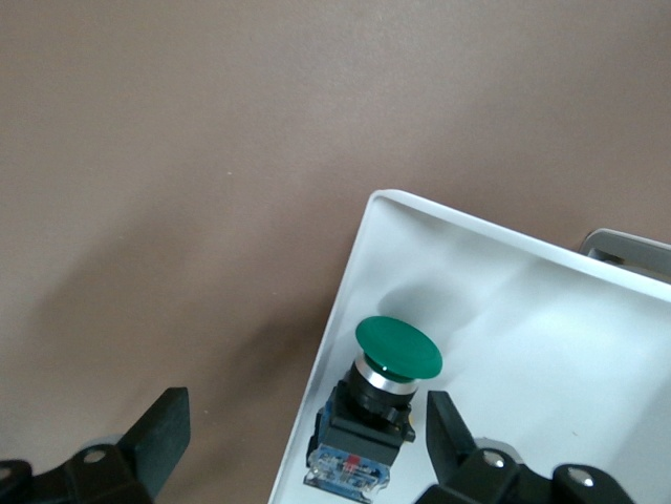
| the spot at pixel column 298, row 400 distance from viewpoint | 29.1 cm |
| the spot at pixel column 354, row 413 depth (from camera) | 16.7 cm |
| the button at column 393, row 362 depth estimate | 16.1 cm |
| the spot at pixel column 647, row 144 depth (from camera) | 23.7 cm |
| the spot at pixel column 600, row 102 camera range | 23.3 cm |
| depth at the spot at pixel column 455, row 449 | 11.3 cm |
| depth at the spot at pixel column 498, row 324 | 19.5 cm |
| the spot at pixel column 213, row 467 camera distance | 30.9 cm |
